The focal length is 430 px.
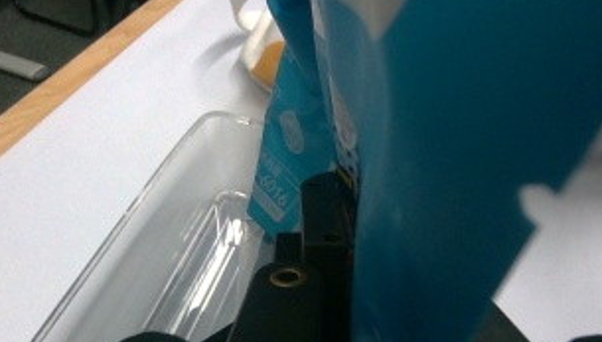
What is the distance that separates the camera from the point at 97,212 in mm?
318

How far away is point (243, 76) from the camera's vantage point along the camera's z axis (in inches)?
17.58

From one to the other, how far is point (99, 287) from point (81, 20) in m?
1.753

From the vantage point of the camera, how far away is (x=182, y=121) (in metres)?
0.394

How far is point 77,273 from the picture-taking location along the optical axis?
28.1 centimetres

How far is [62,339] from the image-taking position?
9.63 inches

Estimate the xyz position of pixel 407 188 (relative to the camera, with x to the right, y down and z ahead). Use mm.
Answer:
(14, 2, 56)

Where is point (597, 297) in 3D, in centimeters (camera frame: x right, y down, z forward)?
(20.4, 8.7, 29.0)

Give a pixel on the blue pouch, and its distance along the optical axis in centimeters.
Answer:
(472, 127), 4.3 centimeters

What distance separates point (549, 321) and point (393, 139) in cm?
28.5

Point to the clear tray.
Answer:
(166,246)

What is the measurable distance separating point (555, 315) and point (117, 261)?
0.289 meters

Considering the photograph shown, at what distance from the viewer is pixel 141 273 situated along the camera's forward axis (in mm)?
282

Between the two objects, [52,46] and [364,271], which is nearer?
[364,271]

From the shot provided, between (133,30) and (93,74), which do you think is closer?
(93,74)

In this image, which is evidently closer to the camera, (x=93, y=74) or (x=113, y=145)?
(x=113, y=145)

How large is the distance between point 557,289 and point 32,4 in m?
2.118

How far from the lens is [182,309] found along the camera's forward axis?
0.871ft

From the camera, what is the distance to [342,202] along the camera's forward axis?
10.0 cm
